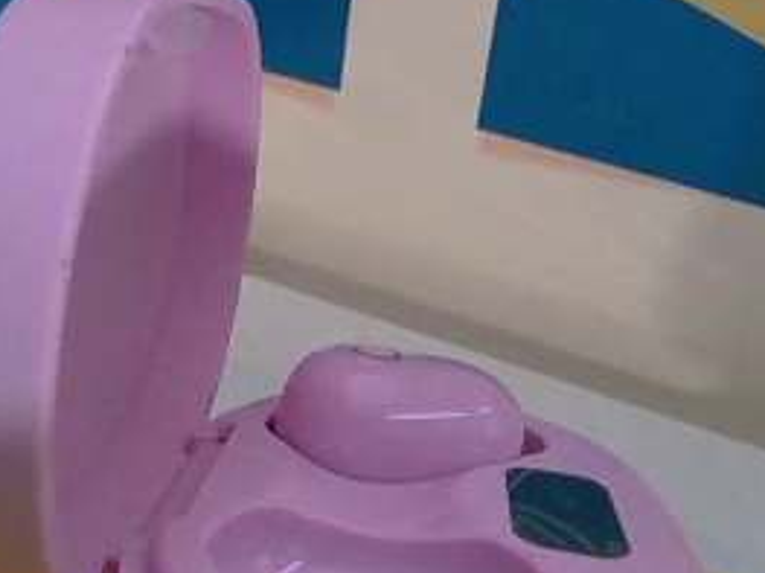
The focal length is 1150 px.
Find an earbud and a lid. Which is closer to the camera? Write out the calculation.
Earbud: pixel (376, 411), depth ≈ 9.0 cm
Lid: pixel (27, 359), depth ≈ 6.1 cm
Compare the depths: 6.1 < 9.0
Closer to the camera: lid
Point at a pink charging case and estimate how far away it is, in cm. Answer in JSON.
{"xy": [414, 519], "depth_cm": 8.1}
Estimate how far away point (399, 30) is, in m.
0.815
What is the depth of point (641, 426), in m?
0.704
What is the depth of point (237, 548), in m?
0.074
